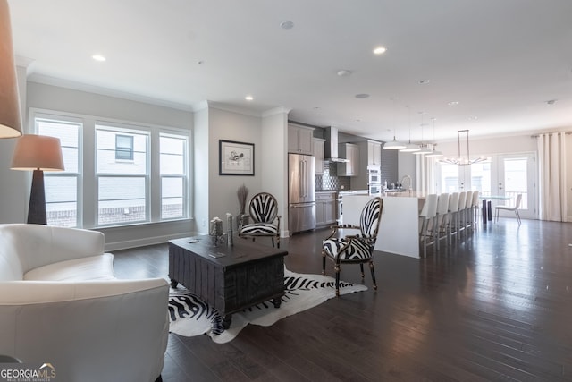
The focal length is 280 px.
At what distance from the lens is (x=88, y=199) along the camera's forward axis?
473cm

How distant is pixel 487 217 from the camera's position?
8367 millimetres

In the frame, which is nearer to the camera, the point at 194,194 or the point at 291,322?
the point at 291,322

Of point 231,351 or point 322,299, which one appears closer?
point 231,351

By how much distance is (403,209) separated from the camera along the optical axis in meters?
4.62

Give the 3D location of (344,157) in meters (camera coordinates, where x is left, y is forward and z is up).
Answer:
(-1.79, 8.59, 1.01)

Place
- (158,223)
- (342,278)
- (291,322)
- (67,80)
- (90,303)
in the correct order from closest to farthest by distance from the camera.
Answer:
(90,303)
(291,322)
(342,278)
(67,80)
(158,223)

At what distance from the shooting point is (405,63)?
372 cm

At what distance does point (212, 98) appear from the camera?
5.37m

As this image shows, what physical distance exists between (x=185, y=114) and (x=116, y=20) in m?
3.16

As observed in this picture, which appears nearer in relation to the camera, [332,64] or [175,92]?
[332,64]

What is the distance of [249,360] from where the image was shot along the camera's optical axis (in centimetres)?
191

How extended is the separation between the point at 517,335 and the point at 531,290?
1288 mm

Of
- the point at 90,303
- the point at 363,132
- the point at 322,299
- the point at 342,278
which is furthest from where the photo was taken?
the point at 363,132

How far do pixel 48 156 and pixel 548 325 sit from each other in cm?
509

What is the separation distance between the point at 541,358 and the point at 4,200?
5.88 m

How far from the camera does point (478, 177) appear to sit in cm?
985

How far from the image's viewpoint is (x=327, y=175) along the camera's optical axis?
27.8 feet

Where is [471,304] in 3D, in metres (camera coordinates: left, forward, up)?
(-1.82, 2.75, -1.11)

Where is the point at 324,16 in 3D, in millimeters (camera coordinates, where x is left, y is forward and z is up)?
(-375, 2707, 1681)

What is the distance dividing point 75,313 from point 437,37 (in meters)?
3.84

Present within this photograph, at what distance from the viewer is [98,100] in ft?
15.8

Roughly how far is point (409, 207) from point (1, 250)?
4.74m
